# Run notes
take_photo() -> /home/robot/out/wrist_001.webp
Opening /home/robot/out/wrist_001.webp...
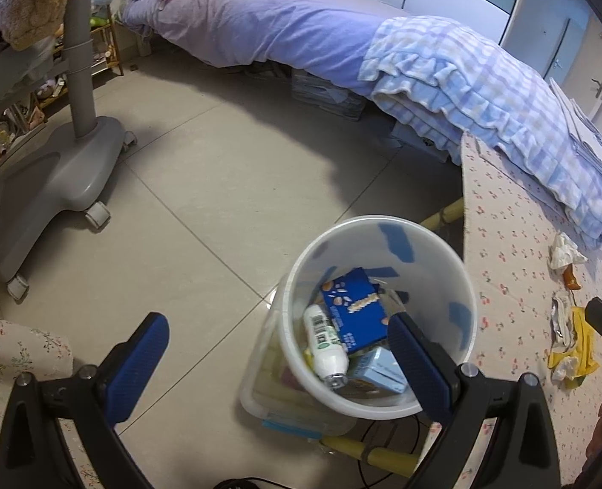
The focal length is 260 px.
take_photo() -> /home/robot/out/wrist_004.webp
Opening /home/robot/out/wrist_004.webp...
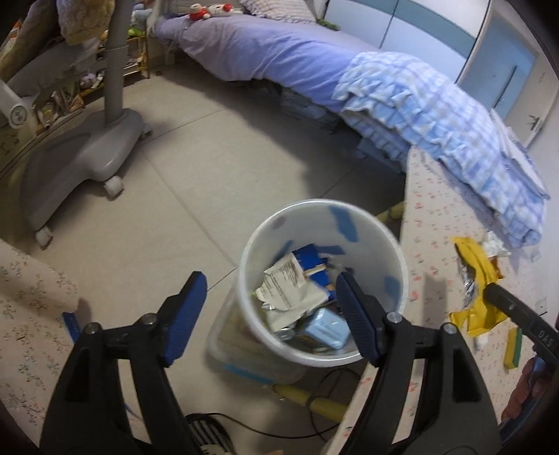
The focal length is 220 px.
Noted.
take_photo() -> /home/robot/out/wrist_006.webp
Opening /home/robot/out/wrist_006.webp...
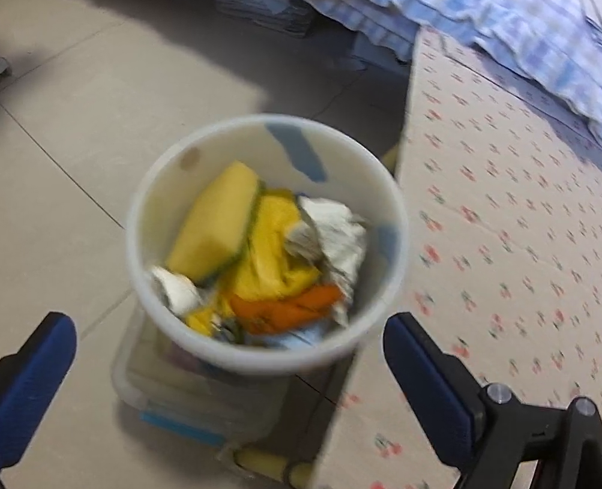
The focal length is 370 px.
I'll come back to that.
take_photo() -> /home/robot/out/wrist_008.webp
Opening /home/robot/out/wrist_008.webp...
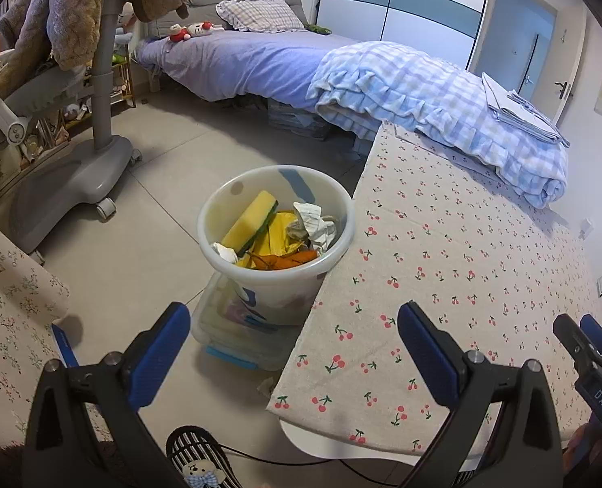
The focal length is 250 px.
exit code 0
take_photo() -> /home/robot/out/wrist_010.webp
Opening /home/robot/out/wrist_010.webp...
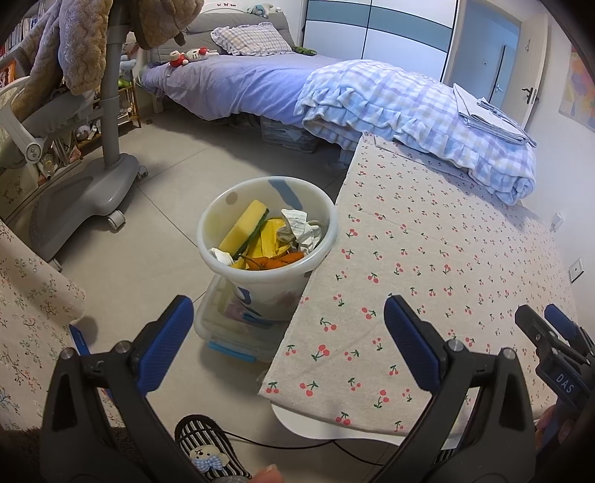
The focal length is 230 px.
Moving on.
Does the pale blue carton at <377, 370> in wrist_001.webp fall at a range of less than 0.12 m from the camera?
no
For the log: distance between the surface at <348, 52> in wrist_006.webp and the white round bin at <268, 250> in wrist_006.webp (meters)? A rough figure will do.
0.82 m
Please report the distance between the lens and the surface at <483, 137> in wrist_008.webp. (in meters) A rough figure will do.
0.39 m
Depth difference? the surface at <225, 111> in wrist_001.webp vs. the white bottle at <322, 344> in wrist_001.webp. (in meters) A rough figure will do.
0.52 m
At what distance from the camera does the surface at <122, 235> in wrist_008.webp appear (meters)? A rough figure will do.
0.58 m
